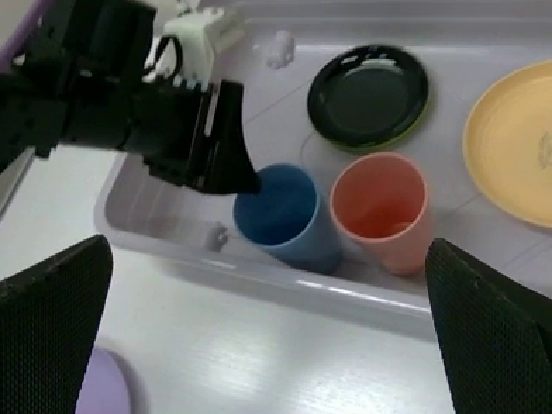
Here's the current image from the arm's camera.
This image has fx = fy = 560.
[request] How much left-right adjustment before the fingers are lined up with the blue cup in meters?
[reply] 0.002 m right
[request] What's the camera depth reading for the blue cup in meters?
[reply] 0.565 m
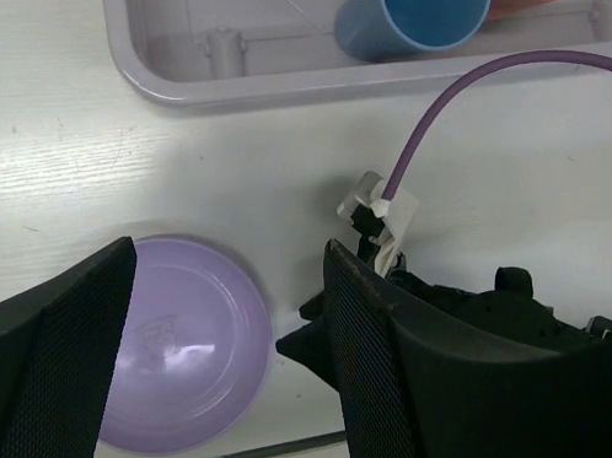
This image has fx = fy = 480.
[request] How much left-right adjustment before the fingers are lined up with the blue cup in meters?
[reply] 0.152 m right
[request] What's the camera depth reading for the blue cup in meters?
[reply] 0.405 m
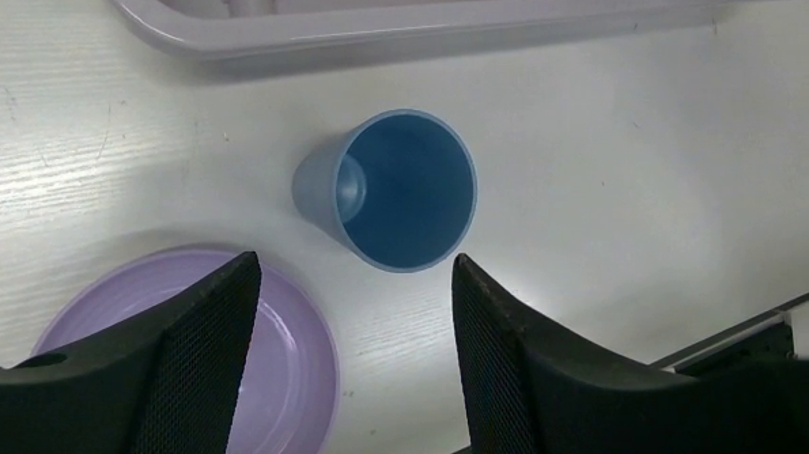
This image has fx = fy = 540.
[request] How much left-right adjustment before the fingers are lined up with the blue cup in meters?
[reply] 0.017 m right
[request] What's the camera depth reading for the blue cup in meters?
[reply] 0.384 m
